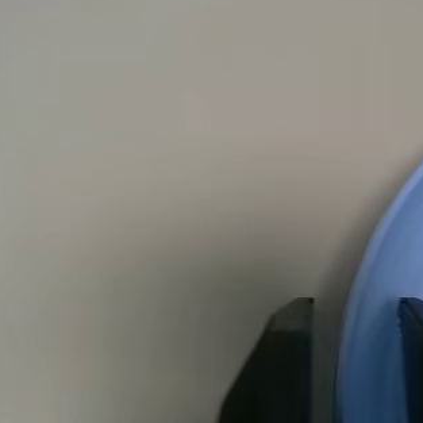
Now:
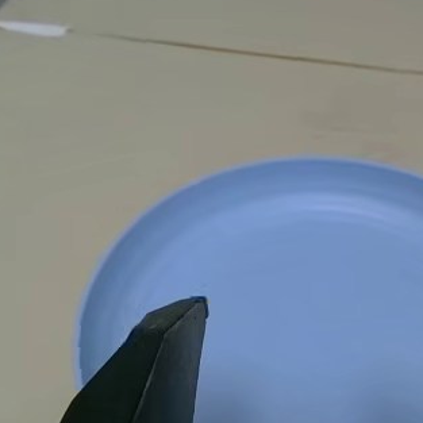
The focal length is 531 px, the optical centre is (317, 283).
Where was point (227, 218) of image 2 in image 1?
out of view
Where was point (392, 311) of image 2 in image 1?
out of view
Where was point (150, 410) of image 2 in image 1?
on the gripper
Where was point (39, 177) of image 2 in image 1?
out of view
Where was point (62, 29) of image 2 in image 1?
out of view
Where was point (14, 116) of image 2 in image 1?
out of view
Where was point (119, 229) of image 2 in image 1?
out of view
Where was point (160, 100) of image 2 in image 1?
out of view
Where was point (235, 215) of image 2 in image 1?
out of view
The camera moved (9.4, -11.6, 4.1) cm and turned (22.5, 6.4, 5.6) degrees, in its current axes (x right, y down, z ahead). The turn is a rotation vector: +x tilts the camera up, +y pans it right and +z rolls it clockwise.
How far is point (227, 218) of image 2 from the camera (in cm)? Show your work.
In image 1: out of view, so can't triangulate
Depth by eye ≈ 26.0 cm
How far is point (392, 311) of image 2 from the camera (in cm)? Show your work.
In image 1: out of view, so can't triangulate
Depth by eye ≈ 23.8 cm
